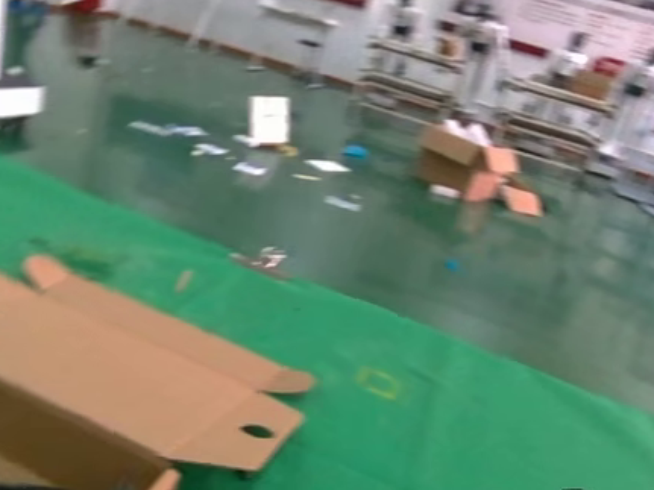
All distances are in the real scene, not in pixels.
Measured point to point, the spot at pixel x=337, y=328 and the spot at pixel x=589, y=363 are 213 centimetres apart.
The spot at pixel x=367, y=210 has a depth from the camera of 348 centimetres.
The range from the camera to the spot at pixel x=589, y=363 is 245 centimetres.
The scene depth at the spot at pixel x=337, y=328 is 65 centimetres.
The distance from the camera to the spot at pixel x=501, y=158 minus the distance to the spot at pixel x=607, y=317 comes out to 102 centimetres.
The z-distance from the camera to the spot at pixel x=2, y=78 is 280 centimetres.
